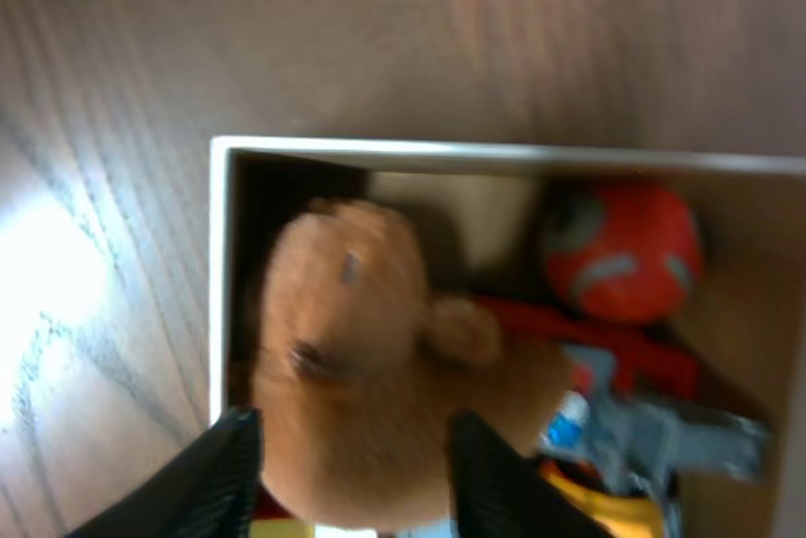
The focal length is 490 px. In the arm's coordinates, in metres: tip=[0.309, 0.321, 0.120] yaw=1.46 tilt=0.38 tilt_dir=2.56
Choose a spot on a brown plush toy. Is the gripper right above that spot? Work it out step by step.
Brown plush toy: pixel (384, 356)
Where the gripper would land: (332, 394)
Gap right in the image ≈ 0.014 m
Gap up in the image ≈ 0.008 m
Image right, in the arm's axes = (cos(yaw), sin(yaw)) = (cos(1.46), sin(1.46)) = (0.111, 0.994)
Image up, in the arm's axes = (-sin(yaw), cos(yaw)) = (-0.994, 0.111)
Move = gap right × image right + gap up × image up = 0.014 × (0.111, 0.994) + 0.008 × (-0.994, 0.111) = (-0.006, 0.015) m
Goal = tip + move = (0.309, 0.321) + (-0.006, 0.015) = (0.303, 0.336) m
Length of the move = √((-0.006)² + 0.015²) = 0.016 m
Lined up (within 0.02 m)? 0.016 < 0.02, so yes
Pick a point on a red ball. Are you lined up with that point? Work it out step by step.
Red ball: pixel (620, 239)
Where the gripper would land: (332, 394)
Gap right in the image ≈ 0.109 m
Gap up in the image ≈ 0.037 m
Image right, in the arm's axes = (cos(yaw), sin(yaw)) = (cos(1.46), sin(1.46)) = (0.111, 0.994)
Image up, in the arm's axes = (-sin(yaw), cos(yaw)) = (-0.994, 0.111)
Move = gap right × image right + gap up × image up = 0.109 × (0.111, 0.994) + 0.037 × (-0.994, 0.111) = (-0.025, 0.112) m
Goal = tip + move = (0.309, 0.321) + (-0.025, 0.112) = (0.284, 0.433) m
Length of the move = √((-0.025)² + 0.112²) = 0.115 m
Lined up (within 0.02 m)? 0.115 ≥ 0.02, so no
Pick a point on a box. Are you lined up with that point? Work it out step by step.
Box: pixel (753, 322)
Where the gripper would land: (332, 394)
Gap right in the image ≈ 0.148 m
Gap up in the image ≈ 0.009 m
Image right, in the arm's axes = (cos(yaw), sin(yaw)) = (cos(1.46), sin(1.46)) = (0.111, 0.994)
Image up, in the arm's axes = (-sin(yaw), cos(yaw)) = (-0.994, 0.111)
Move = gap right × image right + gap up × image up = 0.148 × (0.111, 0.994) + 0.009 × (-0.994, 0.111) = (0.007, 0.148) m
Goal = tip + move = (0.309, 0.321) + (0.007, 0.148) = (0.316, 0.469) m
Length of the move = √(0.007² + 0.148²) = 0.148 m
Lined up (within 0.02 m)? 0.148 ≥ 0.02, so no
